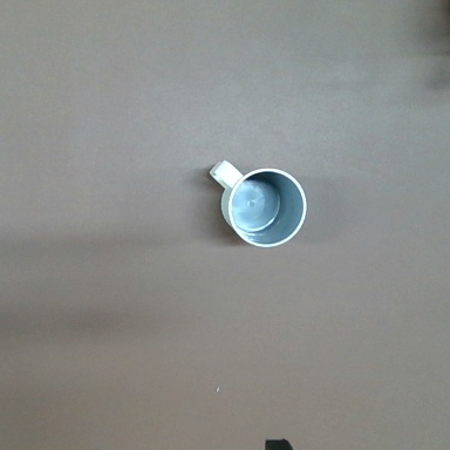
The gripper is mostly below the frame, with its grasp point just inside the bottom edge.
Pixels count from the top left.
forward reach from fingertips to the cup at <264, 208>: 0.398m
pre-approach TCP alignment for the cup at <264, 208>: right 0.136m; up 0.105m
